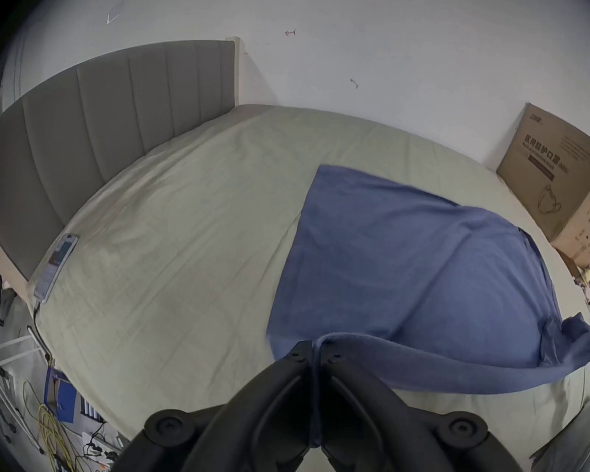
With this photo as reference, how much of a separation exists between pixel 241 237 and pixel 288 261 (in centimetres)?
7.7

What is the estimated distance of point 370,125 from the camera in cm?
78.2

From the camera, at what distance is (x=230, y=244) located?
0.907 ft

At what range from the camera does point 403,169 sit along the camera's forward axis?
1.610 feet

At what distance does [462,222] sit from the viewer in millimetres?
326

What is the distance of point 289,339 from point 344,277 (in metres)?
0.101

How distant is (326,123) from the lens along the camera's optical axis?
718mm

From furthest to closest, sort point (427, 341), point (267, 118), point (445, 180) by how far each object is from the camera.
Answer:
point (267, 118)
point (445, 180)
point (427, 341)

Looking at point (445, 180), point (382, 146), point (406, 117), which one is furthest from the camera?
point (406, 117)

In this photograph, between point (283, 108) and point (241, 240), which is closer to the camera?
point (241, 240)

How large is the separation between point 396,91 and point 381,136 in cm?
34.9

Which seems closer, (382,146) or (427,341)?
(427,341)

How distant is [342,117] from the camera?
828mm

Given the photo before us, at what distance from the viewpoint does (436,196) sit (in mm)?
386

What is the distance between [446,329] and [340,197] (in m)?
0.269

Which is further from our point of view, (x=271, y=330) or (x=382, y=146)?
(x=382, y=146)

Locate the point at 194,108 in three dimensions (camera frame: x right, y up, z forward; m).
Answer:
(-0.398, 0.495, 0.658)

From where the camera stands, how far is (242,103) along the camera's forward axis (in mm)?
984

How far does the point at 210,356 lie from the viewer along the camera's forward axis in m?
0.173

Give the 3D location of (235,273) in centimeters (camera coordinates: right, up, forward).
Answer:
(-7.3, -4.4, 24.5)

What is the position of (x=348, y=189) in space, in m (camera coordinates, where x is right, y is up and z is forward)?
(0.098, 0.088, 0.378)

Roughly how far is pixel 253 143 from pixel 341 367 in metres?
0.557

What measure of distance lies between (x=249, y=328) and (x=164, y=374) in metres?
0.106
